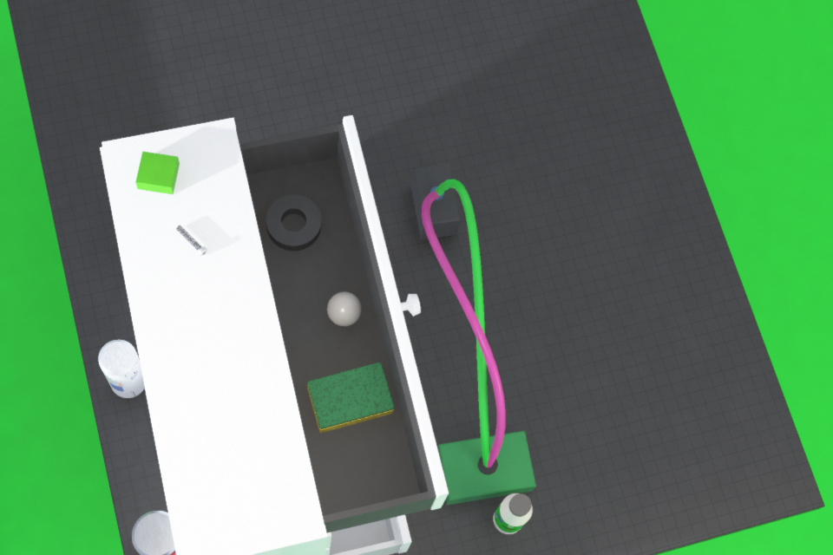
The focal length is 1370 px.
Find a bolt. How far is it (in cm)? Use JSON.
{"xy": [192, 241], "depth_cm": 161.1}
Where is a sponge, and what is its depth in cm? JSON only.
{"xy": [350, 397], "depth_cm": 166.1}
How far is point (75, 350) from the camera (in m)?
2.705
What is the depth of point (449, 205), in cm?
210.6
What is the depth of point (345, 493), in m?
1.649
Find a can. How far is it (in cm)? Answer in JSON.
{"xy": [154, 534], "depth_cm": 185.2}
